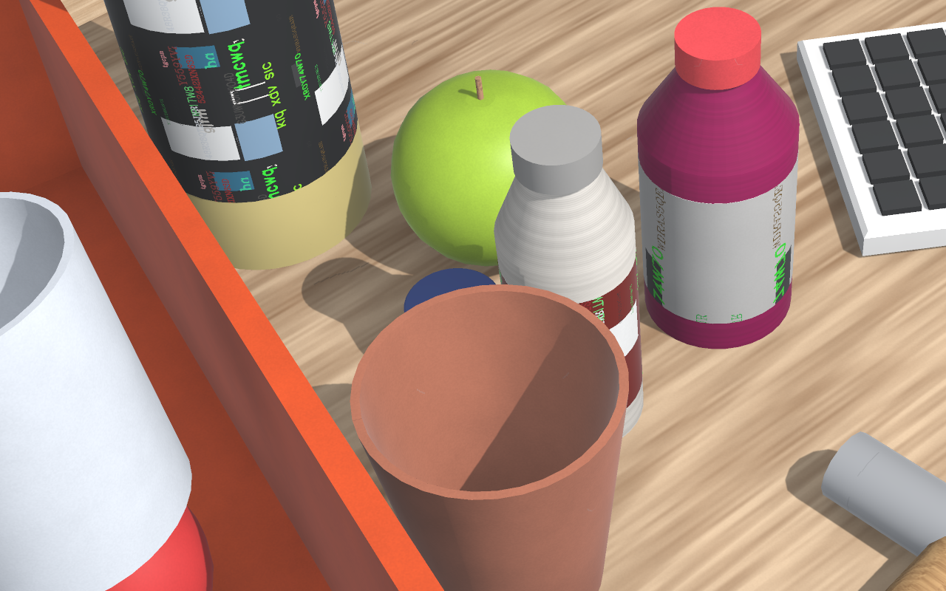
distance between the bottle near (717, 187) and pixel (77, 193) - 314 mm
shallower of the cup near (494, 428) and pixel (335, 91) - the cup near (494, 428)
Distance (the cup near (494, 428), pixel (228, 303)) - 111 mm
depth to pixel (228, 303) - 523 mm
